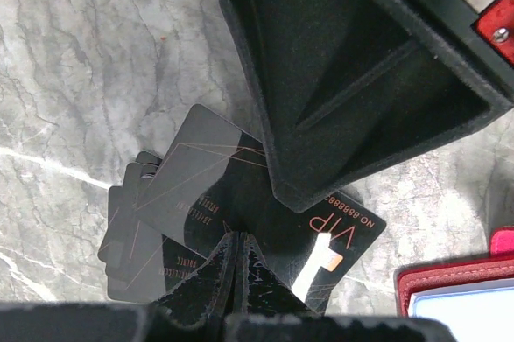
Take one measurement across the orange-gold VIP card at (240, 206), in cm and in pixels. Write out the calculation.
Actual size ~ 8.8 cm
Opposite edges: (164, 158), (345, 271)
Size in pixels = sqrt((345 - 164)**2 + (271 - 158)**2) = 213 px
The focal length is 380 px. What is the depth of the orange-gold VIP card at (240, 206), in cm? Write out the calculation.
Depth = focal length * actual size / size in pixels = 380 * 8.8 / 213 = 15.7 cm
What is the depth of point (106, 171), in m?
0.16
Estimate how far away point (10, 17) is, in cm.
14.0
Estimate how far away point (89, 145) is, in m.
0.15
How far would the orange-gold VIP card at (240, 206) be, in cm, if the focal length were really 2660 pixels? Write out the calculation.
Depth = focal length * actual size / size in pixels = 2660 * 8.8 / 213 = 109.9 cm
